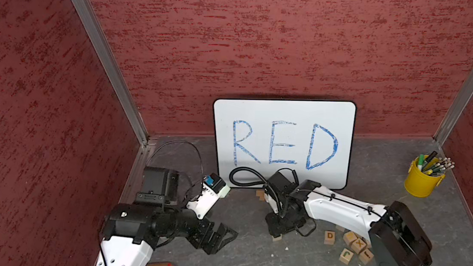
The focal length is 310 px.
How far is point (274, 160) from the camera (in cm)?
96.7
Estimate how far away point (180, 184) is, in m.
0.610
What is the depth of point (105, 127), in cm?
100.5
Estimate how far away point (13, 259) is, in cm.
65.9
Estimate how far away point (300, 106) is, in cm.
89.7
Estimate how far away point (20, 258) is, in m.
0.676
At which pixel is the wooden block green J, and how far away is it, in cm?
(346, 254), 90.0 cm
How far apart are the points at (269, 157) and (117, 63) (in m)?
0.591
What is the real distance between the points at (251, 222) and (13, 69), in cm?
70.3
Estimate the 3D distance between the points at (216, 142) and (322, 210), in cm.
43.9
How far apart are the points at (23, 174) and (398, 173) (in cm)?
109.2
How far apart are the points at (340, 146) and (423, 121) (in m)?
0.472
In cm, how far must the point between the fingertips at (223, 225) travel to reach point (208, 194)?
12.0
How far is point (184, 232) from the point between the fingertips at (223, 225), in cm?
13.2
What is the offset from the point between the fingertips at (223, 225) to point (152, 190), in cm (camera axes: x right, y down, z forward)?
-9.5, -9.6, -17.7
